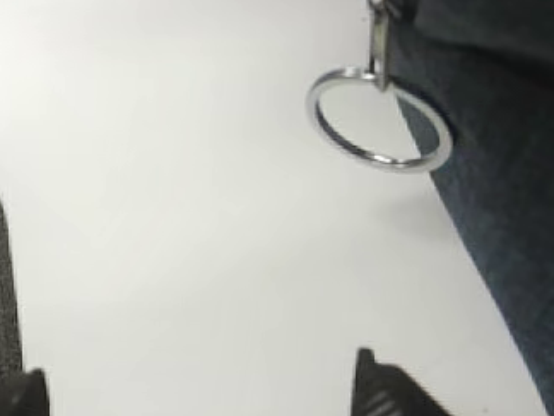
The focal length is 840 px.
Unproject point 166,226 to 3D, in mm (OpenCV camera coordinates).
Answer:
(-32, 5, 239)

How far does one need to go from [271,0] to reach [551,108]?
0.494ft

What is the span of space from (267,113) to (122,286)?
0.224ft

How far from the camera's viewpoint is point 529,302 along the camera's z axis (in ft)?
0.580

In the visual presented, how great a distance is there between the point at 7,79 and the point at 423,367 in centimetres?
16.2

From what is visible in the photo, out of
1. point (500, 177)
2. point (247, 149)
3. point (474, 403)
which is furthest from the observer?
point (247, 149)

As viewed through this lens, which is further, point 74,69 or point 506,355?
point 74,69

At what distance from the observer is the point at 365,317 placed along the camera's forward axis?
0.714ft

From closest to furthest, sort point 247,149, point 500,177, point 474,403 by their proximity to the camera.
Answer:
point 500,177 → point 474,403 → point 247,149

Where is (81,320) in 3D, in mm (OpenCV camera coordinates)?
(-54, 31, 227)

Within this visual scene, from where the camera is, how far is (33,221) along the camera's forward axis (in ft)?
0.805

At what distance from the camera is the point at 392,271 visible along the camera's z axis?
0.732 ft

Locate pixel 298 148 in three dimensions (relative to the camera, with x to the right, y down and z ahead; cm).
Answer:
(0.6, -1.7, 24.7)

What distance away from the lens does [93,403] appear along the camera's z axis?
215 millimetres

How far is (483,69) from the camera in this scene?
14.4cm

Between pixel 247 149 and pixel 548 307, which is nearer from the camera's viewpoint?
pixel 548 307

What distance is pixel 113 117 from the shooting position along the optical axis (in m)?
0.261

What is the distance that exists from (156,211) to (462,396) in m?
0.098

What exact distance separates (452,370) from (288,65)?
0.350ft

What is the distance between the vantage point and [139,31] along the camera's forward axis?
27.7 cm

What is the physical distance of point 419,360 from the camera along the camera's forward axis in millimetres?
210

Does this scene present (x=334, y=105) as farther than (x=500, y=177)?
Yes

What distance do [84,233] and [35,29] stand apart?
0.084 meters
